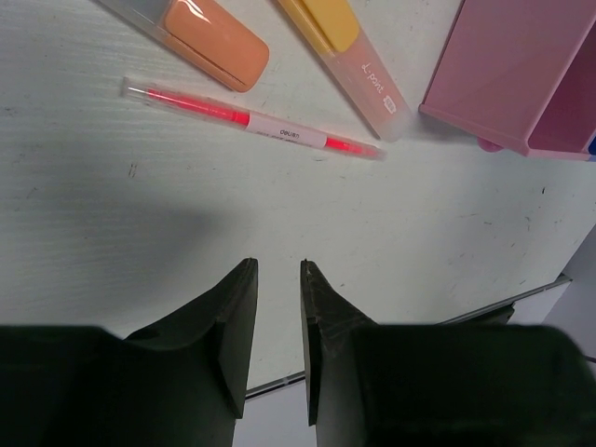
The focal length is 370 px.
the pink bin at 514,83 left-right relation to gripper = right
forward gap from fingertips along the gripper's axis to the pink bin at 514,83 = 9 cm
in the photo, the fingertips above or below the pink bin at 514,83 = below
